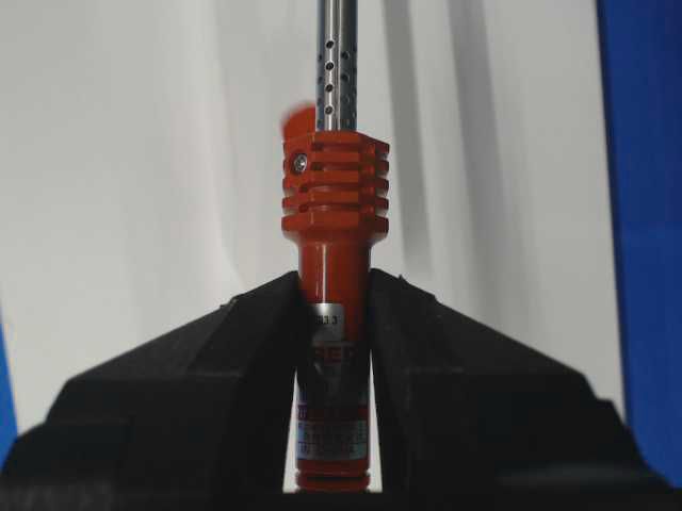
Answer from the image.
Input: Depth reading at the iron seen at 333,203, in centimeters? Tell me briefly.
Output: 14.8 cm, roughly.
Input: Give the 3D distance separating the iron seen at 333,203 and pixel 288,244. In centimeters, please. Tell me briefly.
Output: Best guess: 9.5 cm.
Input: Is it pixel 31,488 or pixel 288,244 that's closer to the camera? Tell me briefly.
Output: Pixel 31,488 is nearer.
